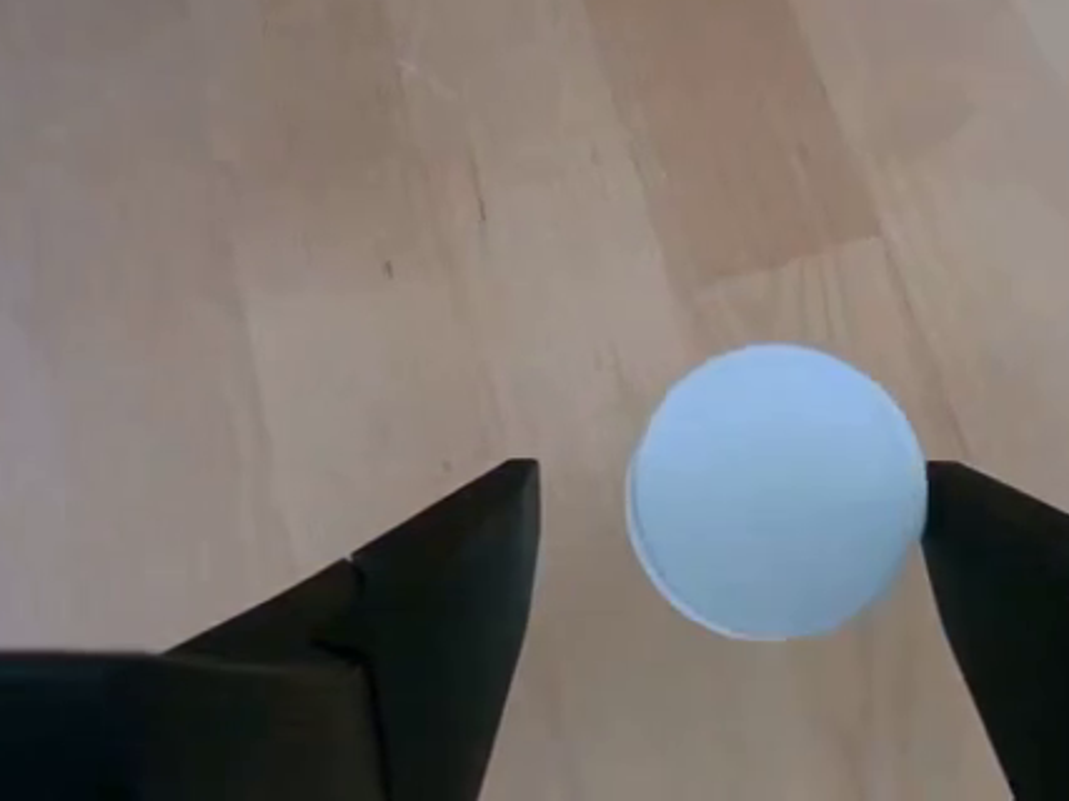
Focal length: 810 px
- Before the grasp: does the upright pill bottle at pixel (x=777, y=494) fit within a 22 mm grip aperture? (yes/no)
= no
- Along the viewing direction, how far away is the upright pill bottle at pixel (x=777, y=494) (mm)? Just the number.
= 99
